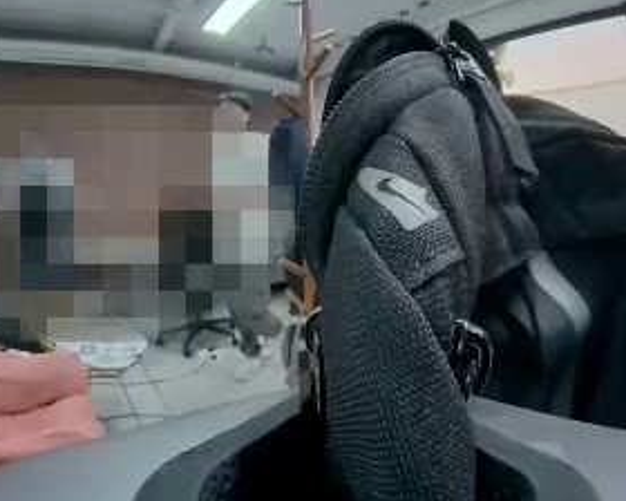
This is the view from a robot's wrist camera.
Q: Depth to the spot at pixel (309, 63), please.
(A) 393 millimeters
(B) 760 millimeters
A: (B)
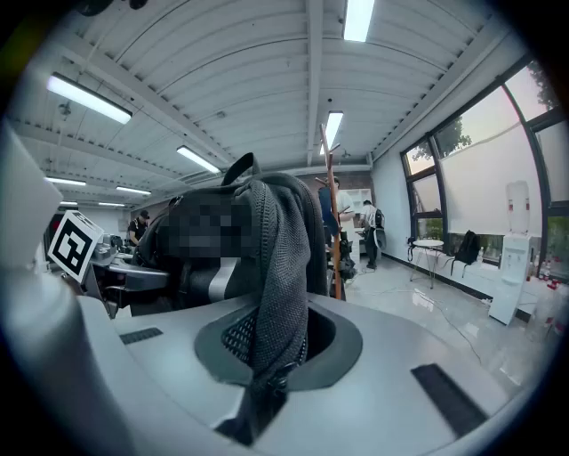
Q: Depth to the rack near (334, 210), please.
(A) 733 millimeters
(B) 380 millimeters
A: (A)
